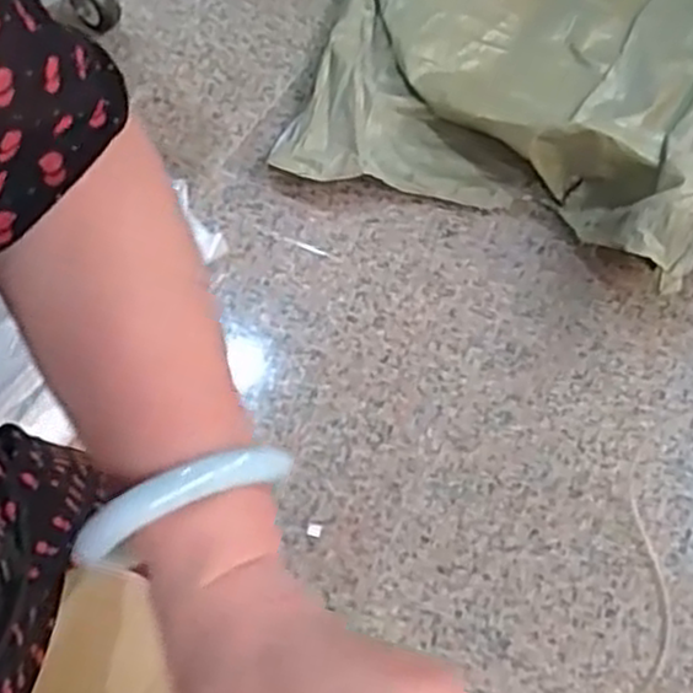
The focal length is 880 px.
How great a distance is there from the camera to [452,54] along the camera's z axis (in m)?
1.763

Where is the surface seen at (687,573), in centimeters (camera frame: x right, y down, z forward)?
(47.7, 31.2, 124.3)

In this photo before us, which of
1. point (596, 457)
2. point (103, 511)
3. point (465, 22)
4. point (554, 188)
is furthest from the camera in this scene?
point (465, 22)

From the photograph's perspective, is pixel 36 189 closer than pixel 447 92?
Yes

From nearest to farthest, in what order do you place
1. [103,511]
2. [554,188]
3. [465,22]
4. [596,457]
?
[103,511] < [596,457] < [554,188] < [465,22]

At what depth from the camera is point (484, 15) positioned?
5.864 ft

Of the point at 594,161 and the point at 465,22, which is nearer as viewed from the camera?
the point at 594,161

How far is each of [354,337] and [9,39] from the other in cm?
120.4

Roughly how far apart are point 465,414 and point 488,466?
0.088 metres

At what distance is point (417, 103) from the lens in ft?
5.405

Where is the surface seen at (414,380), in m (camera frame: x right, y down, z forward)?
(0.111, 0.049, 1.406)

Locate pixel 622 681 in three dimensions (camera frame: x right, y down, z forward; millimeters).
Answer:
(363, 430, 1192)

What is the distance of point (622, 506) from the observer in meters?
1.295

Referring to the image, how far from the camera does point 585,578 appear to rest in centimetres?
124.9

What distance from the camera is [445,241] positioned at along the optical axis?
1.546 metres

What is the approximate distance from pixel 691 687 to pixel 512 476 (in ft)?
1.154

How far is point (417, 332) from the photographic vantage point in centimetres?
145.7

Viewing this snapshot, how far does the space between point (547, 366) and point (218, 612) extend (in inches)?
47.56

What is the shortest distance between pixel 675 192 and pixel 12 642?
44.95 inches

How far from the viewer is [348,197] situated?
5.227 feet

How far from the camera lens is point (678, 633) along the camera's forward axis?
3.951 feet

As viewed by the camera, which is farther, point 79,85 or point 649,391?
point 649,391

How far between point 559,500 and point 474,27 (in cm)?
101.4
